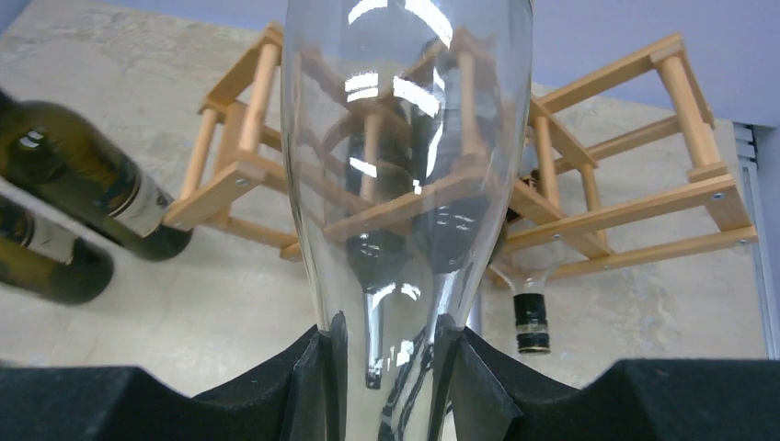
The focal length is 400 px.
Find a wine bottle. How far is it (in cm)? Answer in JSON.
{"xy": [63, 163], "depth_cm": 30.0}
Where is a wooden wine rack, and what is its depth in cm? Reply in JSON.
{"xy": [245, 170], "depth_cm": 24.4}
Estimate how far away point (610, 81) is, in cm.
32.2
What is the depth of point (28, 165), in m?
0.292
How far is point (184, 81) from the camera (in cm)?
58.0
